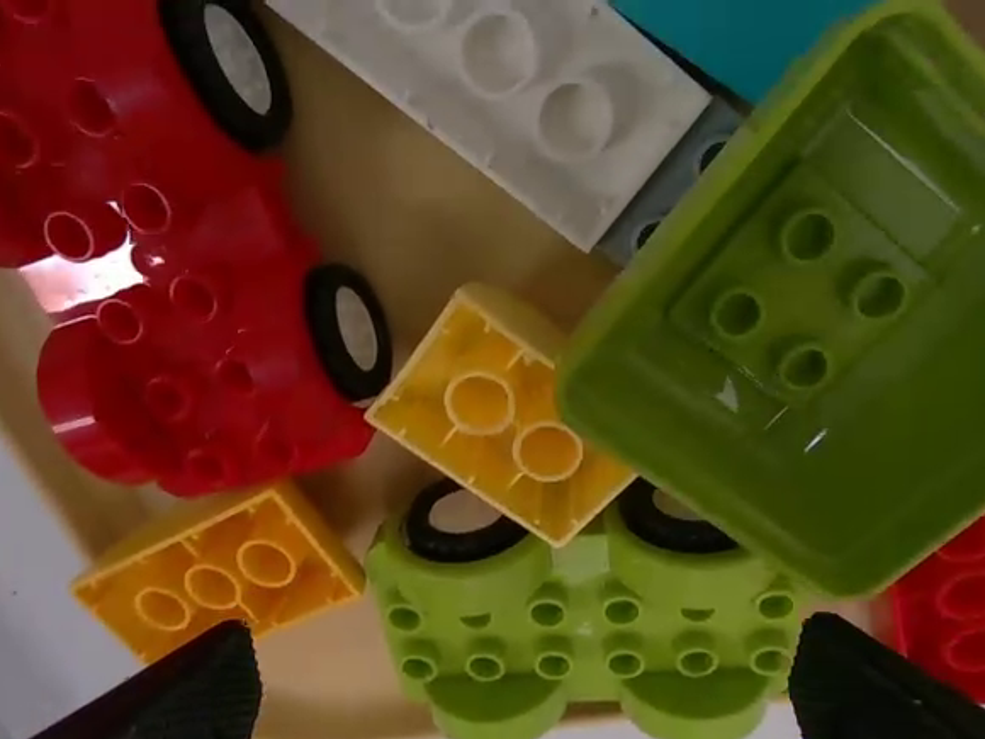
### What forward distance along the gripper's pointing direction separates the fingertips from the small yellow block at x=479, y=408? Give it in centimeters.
Around 4.3 cm forward.

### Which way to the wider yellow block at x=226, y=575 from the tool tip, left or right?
Left, that's it.

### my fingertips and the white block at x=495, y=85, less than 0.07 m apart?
No.

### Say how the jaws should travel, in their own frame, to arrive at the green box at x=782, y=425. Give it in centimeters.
Measured from the fingertips in the gripper's own frame, the green box at x=782, y=425 lies 4.2 cm right, 2.3 cm up and 2.6 cm forward.

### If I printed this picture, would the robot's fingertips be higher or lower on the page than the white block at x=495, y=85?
In the picture, the robot's fingertips appear lower than the white block at x=495, y=85.

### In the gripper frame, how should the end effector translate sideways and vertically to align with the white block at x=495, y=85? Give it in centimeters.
Move the gripper 0.5 cm left and 7.3 cm up.

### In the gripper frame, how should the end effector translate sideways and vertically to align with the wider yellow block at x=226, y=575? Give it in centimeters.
It's 6.7 cm left and 2.4 cm down.

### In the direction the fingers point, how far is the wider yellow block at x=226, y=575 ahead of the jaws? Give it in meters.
About 0.046 m along the axis.

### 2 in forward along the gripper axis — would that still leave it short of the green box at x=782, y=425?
No.

